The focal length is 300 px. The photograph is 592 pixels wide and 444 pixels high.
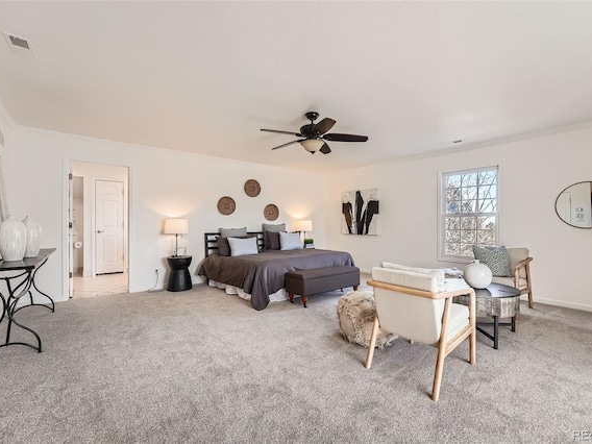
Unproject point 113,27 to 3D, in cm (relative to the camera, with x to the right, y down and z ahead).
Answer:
(-122, -130, 206)

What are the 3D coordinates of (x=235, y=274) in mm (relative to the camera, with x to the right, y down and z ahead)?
(-913, 796, 4580)

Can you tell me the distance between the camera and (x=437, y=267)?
5343 mm

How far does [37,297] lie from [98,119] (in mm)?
2652

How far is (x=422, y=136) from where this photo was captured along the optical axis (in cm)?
438

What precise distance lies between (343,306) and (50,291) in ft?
13.9

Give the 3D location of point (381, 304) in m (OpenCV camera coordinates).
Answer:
(0.66, 0.63, 2.25)

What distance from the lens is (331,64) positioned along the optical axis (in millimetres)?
2448

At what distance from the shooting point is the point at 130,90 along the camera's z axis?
2.99 metres

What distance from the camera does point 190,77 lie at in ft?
8.94

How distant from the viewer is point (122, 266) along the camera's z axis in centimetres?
722

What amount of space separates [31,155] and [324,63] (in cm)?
436

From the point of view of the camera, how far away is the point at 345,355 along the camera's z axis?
254cm

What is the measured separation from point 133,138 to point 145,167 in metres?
0.62

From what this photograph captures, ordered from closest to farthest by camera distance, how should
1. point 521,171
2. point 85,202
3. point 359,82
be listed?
point 359,82, point 521,171, point 85,202

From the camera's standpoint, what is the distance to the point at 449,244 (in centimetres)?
525

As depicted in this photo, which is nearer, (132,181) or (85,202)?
(132,181)

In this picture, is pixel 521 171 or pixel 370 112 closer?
pixel 370 112

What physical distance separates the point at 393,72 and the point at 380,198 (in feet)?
12.9

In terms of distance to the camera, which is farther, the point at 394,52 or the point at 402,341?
the point at 402,341

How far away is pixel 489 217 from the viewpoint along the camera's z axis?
4.77 m

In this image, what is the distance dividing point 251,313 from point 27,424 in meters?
2.29

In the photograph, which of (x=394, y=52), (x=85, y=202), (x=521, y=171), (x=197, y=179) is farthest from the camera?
(x=85, y=202)
